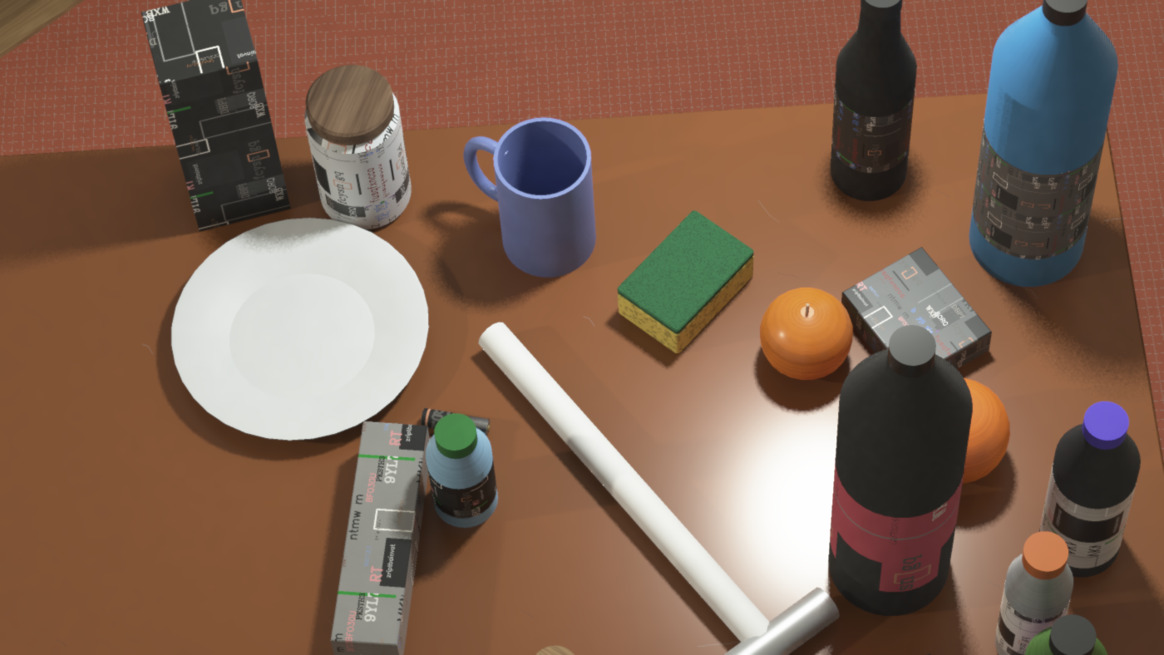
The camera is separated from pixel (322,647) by 7.2 feet.
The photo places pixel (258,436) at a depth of 7.5 feet.
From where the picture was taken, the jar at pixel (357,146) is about 7.4 feet away.
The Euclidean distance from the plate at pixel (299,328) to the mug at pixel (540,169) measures 0.7 feet.
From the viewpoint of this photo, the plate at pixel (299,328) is 7.6 feet away.
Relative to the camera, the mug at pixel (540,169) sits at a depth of 7.7 feet.
